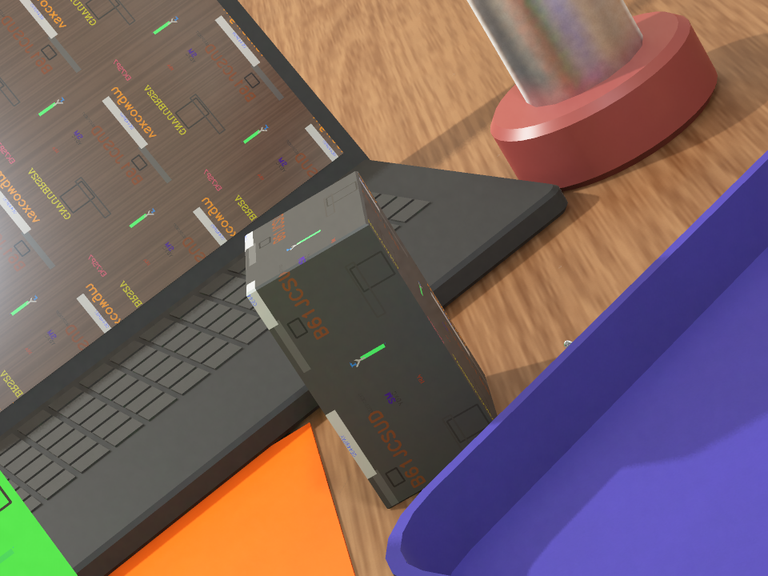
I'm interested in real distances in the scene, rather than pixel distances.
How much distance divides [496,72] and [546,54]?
0.23 meters

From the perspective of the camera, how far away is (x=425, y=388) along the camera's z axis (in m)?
0.74

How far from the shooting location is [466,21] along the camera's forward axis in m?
1.28

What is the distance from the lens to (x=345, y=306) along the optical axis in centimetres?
73.1

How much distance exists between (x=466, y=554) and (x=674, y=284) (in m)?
0.13

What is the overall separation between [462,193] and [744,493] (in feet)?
1.19

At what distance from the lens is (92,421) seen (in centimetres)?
97.3

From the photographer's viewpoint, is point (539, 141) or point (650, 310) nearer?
point (650, 310)

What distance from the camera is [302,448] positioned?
0.85m

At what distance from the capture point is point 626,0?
3.727 ft

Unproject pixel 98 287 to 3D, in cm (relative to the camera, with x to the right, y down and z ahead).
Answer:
(-14.5, 0.0, 105.8)

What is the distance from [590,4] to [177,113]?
26.3cm

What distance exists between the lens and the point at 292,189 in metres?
1.09

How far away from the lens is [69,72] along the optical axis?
42.64 inches

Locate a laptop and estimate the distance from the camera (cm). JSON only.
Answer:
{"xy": [159, 254], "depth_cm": 106.7}

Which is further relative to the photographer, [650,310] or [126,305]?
[126,305]

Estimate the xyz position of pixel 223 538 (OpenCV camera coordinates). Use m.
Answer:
(-0.063, 0.098, 0.814)

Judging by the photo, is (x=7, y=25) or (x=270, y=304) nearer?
(x=270, y=304)
